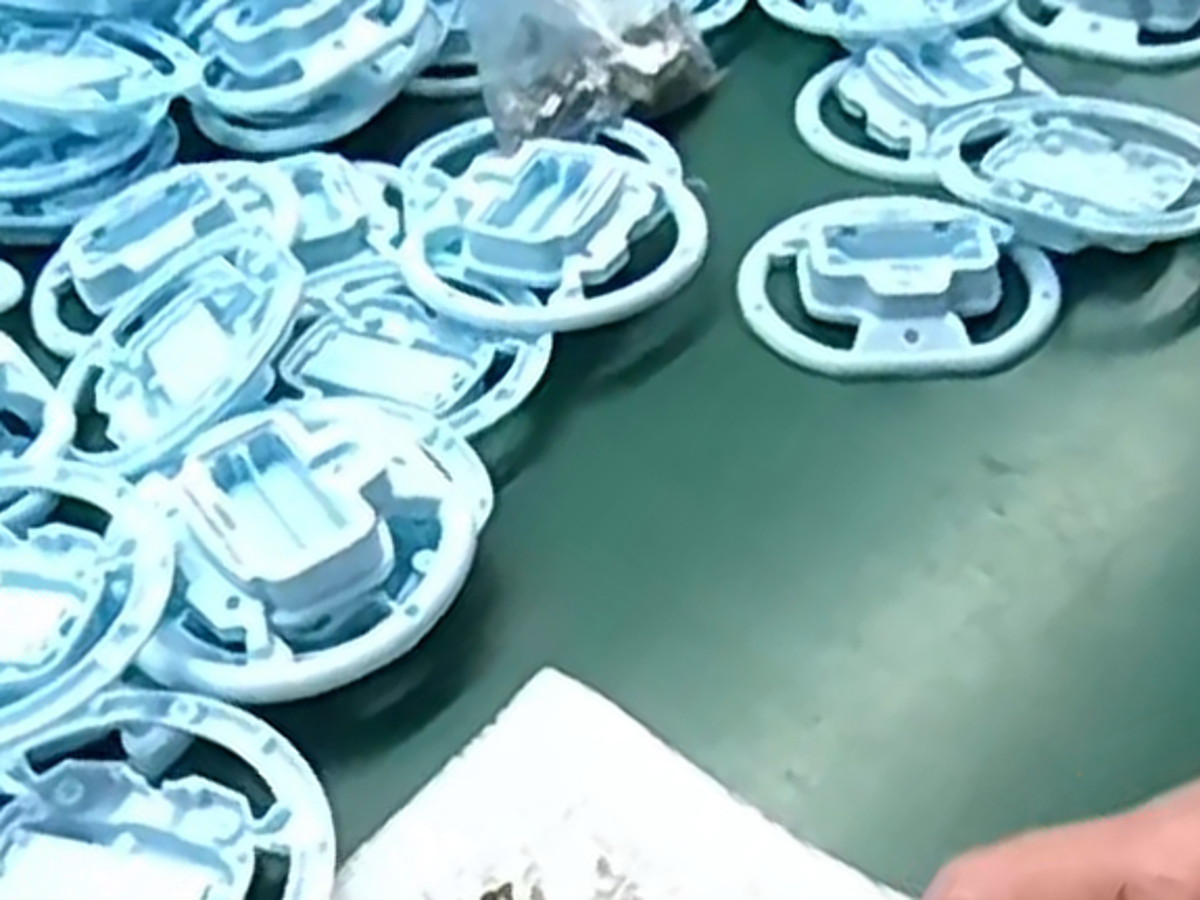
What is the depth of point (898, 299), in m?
0.507
